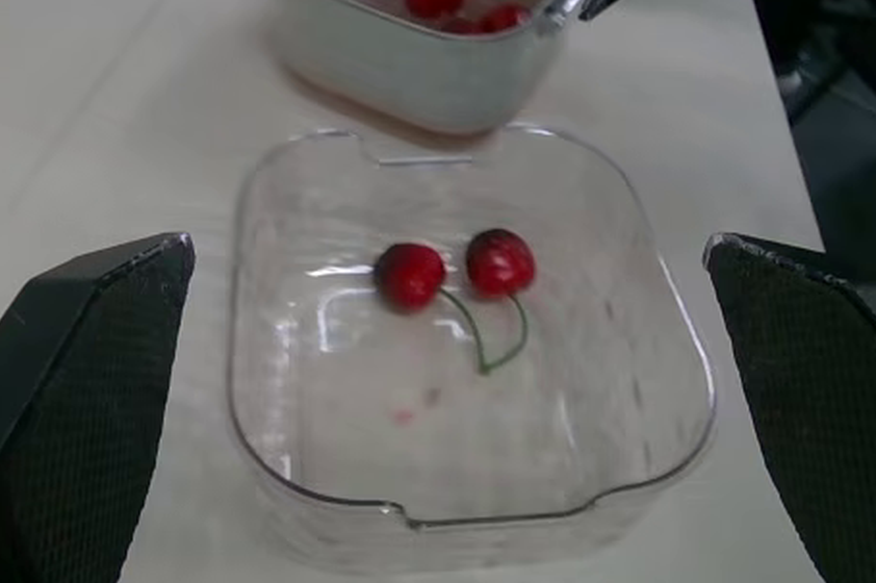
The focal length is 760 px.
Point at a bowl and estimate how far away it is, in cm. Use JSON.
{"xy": [393, 456], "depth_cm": 28.4}
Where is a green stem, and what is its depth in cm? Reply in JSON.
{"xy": [484, 370], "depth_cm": 31.2}
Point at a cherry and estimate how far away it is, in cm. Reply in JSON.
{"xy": [501, 264], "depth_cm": 32.4}
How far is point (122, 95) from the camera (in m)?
0.418
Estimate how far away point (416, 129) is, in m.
0.406
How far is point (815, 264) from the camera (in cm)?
8.1
